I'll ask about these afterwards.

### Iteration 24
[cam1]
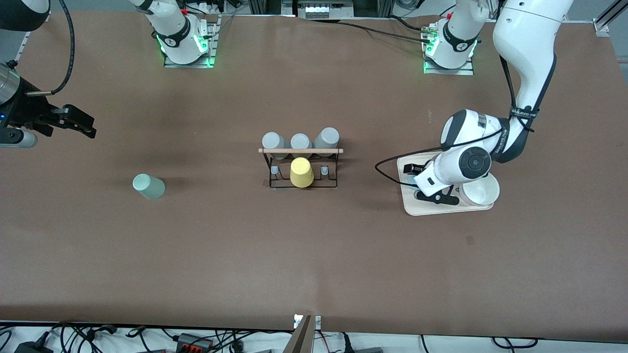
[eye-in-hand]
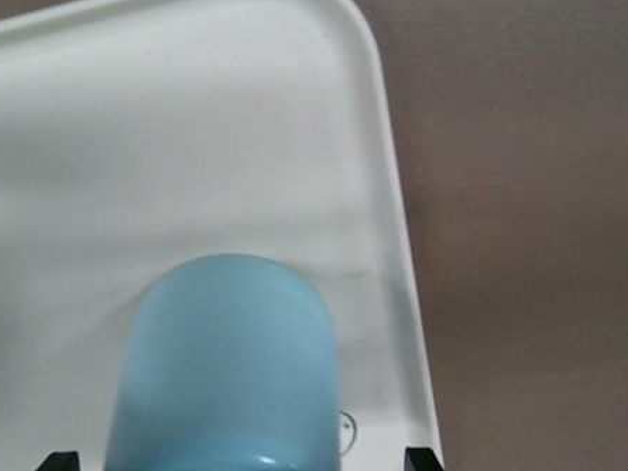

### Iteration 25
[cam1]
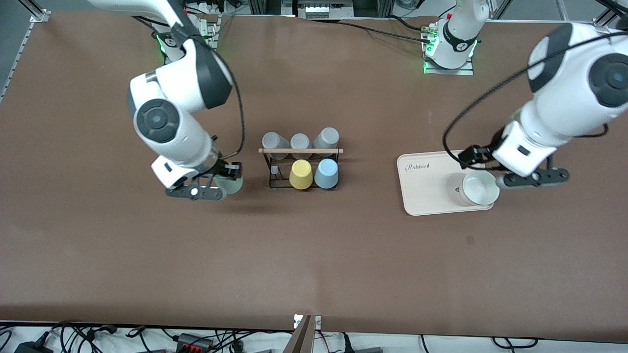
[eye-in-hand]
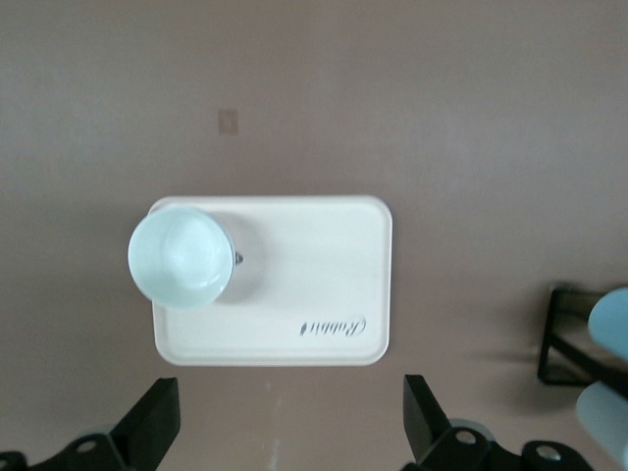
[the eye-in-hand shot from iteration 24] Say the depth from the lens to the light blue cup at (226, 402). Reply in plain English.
Maybe 4.8 inches.
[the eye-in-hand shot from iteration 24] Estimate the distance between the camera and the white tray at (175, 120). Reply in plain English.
Close to 6.6 inches.
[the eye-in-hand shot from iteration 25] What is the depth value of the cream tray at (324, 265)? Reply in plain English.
Roughly 19.2 inches from the viewpoint.
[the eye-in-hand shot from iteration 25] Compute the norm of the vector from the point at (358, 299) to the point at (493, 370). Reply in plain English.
About 8.4 inches apart.
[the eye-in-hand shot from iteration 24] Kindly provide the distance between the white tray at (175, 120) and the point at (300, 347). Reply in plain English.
I'd say 3.1 inches.
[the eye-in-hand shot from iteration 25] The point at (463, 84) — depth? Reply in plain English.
That's 17.8 inches.
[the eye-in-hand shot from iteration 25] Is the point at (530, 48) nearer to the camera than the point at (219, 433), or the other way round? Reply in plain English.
I'd say the point at (530, 48).
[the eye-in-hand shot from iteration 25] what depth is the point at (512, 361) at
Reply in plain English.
The camera is 20.1 inches from the point at (512, 361).
